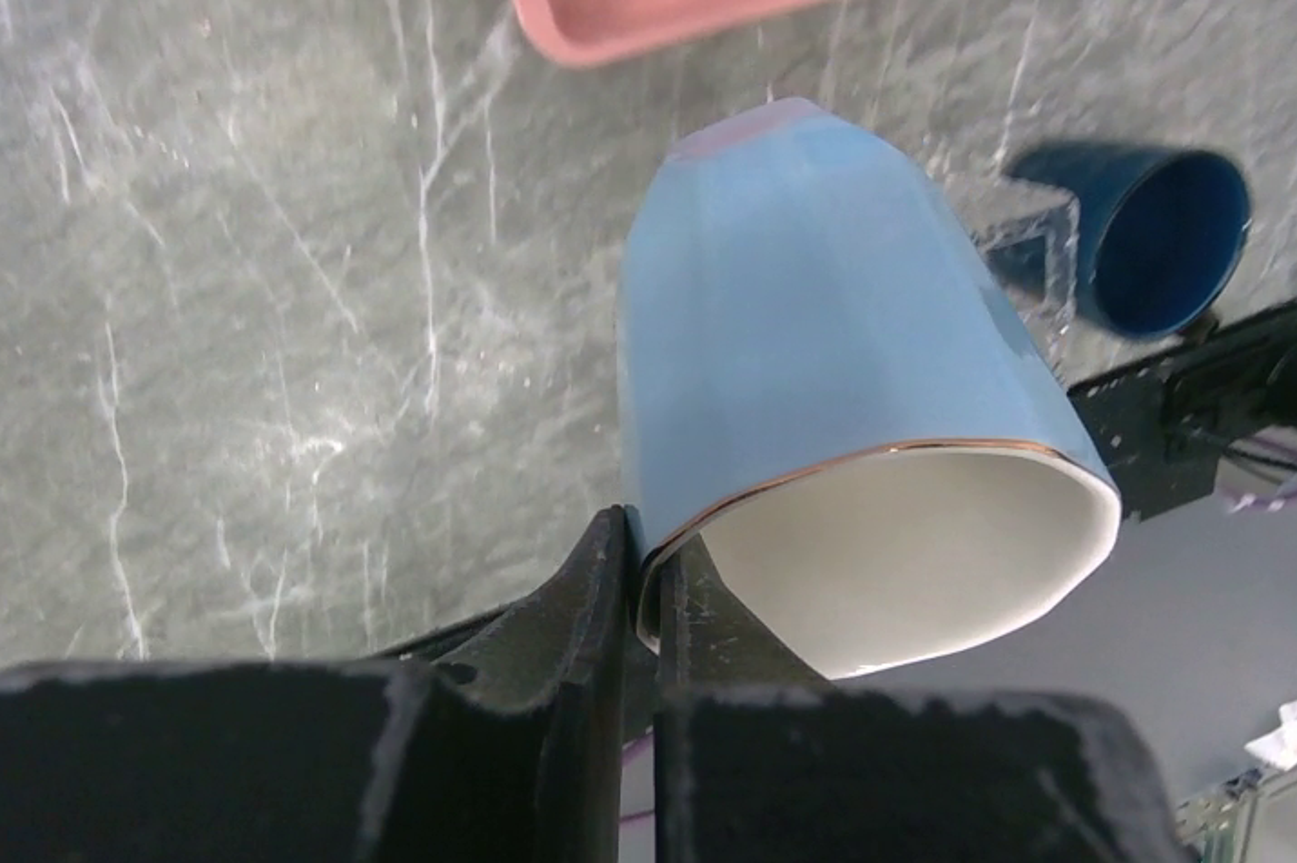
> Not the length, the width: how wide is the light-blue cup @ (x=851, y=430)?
2.7 in, roughly.
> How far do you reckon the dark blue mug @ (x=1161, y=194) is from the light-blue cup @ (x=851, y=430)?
That's roughly 14.7 in.
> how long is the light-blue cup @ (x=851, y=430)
I make the light-blue cup @ (x=851, y=430) about 4.4 in.
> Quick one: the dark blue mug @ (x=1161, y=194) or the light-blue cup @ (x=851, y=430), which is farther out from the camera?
Looks like the dark blue mug.
